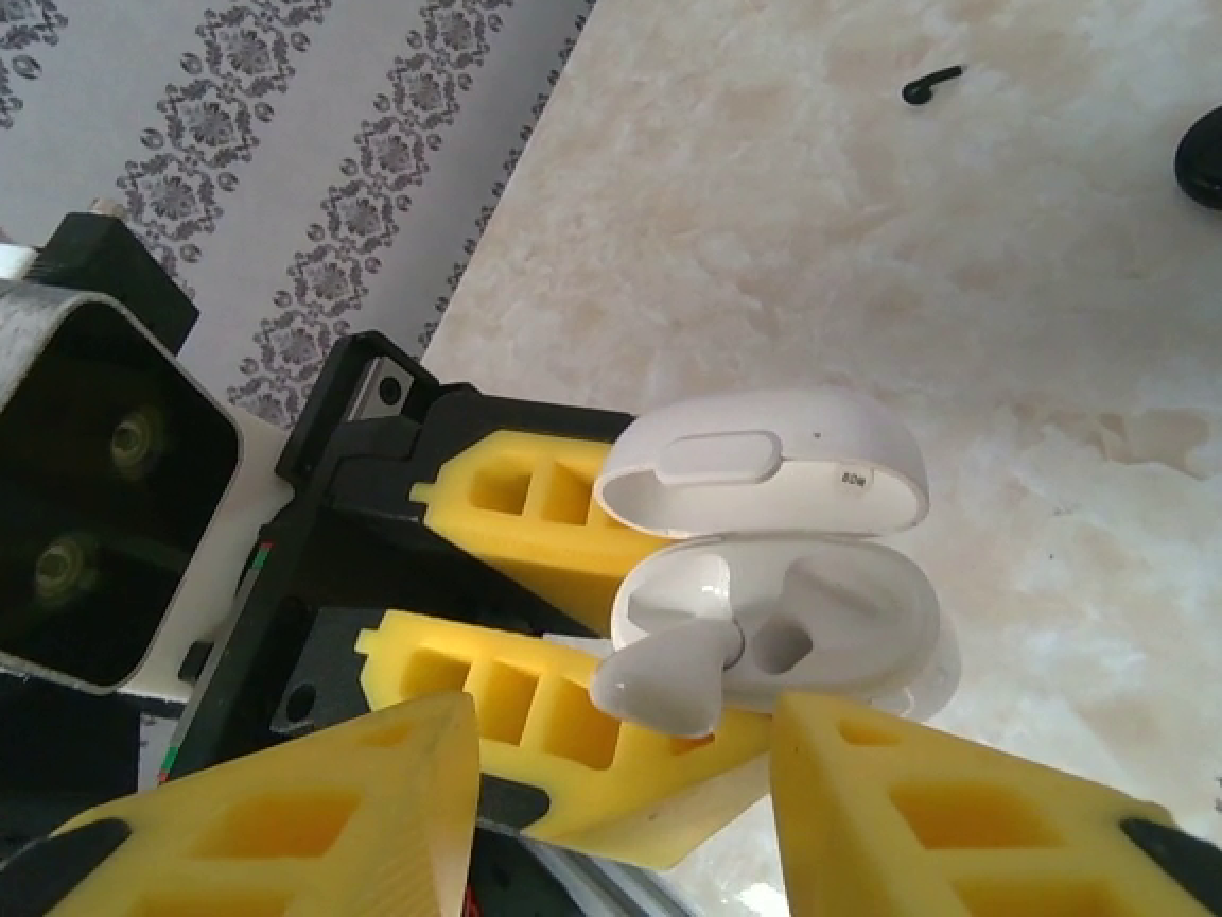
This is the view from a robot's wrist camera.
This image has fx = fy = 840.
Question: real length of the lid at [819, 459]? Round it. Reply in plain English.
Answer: close to 4 centimeters

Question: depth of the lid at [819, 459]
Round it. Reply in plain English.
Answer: Roughly 10 centimeters.

